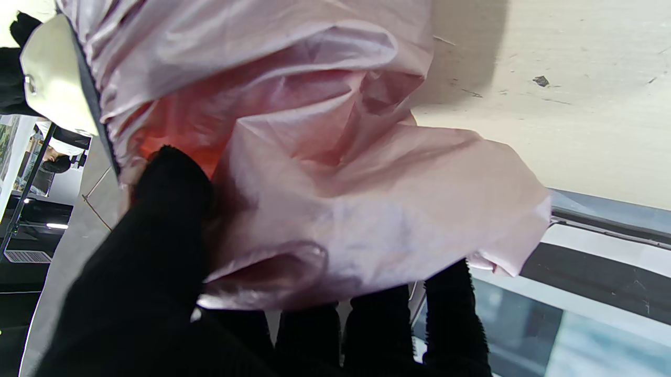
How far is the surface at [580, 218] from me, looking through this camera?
I'd estimate 0.436 metres.
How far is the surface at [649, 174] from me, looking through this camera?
I'd estimate 0.313 metres.
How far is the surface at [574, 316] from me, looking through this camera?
I'd estimate 0.409 metres.
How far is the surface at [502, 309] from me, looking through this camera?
I'd estimate 0.446 metres.
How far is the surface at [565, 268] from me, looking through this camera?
I'd estimate 0.428 metres.
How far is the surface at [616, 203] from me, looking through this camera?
I'd estimate 0.414 metres.
